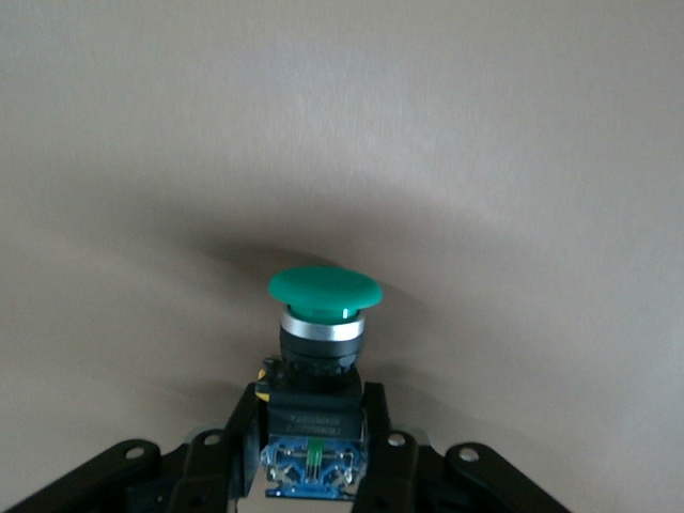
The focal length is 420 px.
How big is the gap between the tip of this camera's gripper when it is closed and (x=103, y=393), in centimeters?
8.7

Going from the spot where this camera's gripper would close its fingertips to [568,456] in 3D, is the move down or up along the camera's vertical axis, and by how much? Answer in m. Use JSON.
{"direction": "down", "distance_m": 0.022}

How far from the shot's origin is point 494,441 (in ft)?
0.551

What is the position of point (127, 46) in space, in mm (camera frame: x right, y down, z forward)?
(-76, -75, 144)

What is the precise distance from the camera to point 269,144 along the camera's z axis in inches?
5.88

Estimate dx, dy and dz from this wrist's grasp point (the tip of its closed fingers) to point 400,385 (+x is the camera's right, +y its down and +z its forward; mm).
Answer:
(33, -9, 0)

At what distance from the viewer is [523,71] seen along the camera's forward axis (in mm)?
144

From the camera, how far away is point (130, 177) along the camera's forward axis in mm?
152

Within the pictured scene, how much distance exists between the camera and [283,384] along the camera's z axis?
14.2 centimetres

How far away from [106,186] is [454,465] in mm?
149

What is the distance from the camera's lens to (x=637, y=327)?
0.159 m

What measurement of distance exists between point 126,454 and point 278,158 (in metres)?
0.103

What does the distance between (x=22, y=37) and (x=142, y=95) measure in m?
0.045

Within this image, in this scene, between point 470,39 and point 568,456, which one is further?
point 568,456

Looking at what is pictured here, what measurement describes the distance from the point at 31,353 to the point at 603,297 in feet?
0.739

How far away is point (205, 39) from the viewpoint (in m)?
0.144

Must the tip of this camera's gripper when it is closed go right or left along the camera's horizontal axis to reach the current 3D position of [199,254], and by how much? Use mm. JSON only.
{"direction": "left", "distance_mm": 44}

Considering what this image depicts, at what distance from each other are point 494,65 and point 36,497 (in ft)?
0.593

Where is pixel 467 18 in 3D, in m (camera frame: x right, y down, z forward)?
(0.042, -0.083, 0.142)

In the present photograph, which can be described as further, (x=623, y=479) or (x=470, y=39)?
(x=623, y=479)

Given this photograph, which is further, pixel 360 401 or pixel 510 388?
pixel 510 388

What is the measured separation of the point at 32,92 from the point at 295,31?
9.7cm

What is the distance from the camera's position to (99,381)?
0.165m

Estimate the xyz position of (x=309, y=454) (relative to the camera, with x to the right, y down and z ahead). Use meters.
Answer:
(-0.012, 0.067, 0.141)

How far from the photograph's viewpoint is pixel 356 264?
15.6cm
